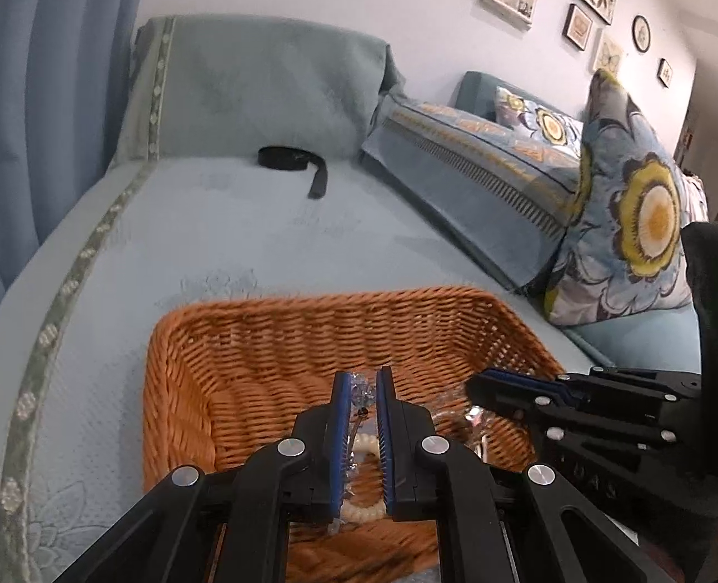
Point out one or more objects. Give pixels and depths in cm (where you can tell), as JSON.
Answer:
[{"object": "cream bead bracelet", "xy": [365, 507]}, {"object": "wicker basket", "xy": [265, 351], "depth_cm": 24.6}, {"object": "clear plastic bag", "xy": [363, 390]}, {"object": "sofa seat", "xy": [232, 229], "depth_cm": 47.2}]

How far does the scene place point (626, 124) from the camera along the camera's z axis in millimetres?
308

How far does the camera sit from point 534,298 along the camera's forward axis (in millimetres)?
492

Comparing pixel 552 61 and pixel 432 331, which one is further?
pixel 552 61

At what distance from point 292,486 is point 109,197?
700 millimetres

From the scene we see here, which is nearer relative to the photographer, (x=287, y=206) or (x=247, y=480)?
(x=247, y=480)

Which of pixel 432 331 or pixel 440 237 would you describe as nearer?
pixel 432 331

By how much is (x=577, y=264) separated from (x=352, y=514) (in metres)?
0.424

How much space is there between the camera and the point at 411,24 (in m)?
0.977

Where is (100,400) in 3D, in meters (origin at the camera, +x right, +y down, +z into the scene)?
(-0.202, 0.083, 0.200)

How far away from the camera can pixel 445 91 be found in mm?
1191

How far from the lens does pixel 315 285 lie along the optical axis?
0.387 metres

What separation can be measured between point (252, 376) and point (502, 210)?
0.496m

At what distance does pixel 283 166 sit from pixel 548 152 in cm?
62.3

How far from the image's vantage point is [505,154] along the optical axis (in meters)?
0.575

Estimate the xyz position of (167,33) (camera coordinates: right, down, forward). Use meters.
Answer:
(-0.552, -0.742, 0.650)

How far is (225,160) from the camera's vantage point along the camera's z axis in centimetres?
81.6

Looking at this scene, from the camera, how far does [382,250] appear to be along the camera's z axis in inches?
19.82
